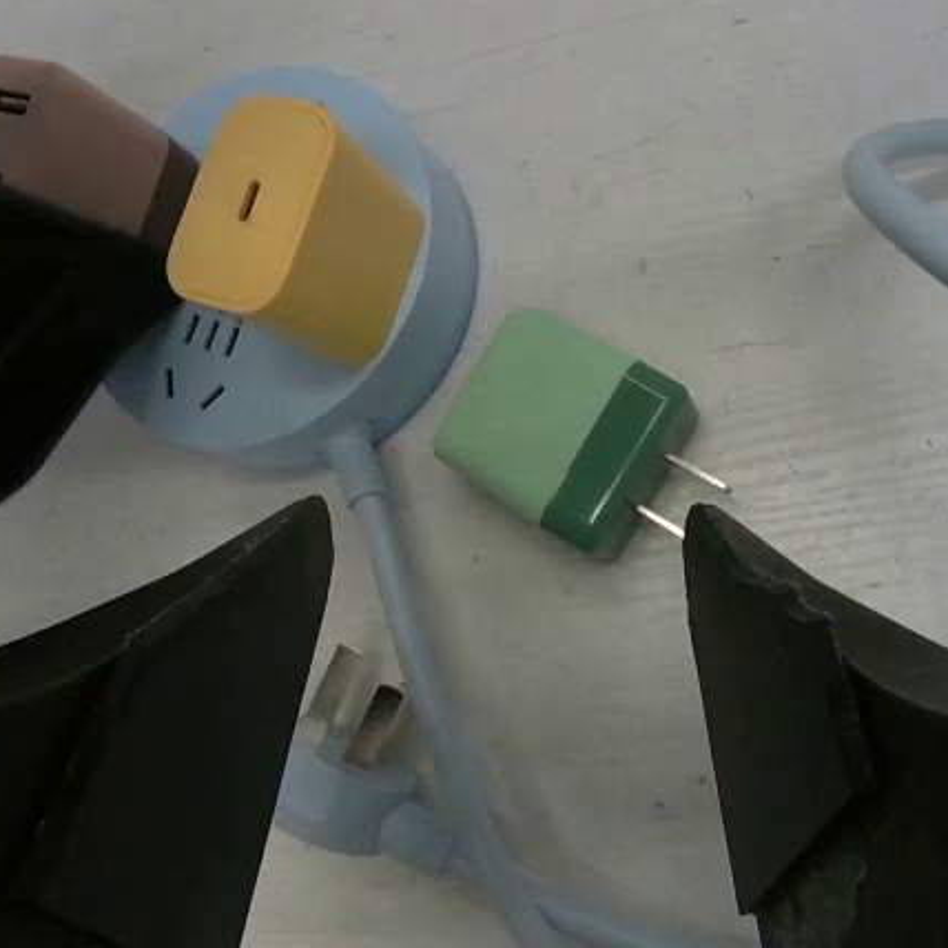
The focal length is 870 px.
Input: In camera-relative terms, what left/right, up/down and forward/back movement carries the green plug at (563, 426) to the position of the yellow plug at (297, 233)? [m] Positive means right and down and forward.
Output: -0.049, -0.035, -0.024
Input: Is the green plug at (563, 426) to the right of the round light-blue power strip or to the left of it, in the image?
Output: right
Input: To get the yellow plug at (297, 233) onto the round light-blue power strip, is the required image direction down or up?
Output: down
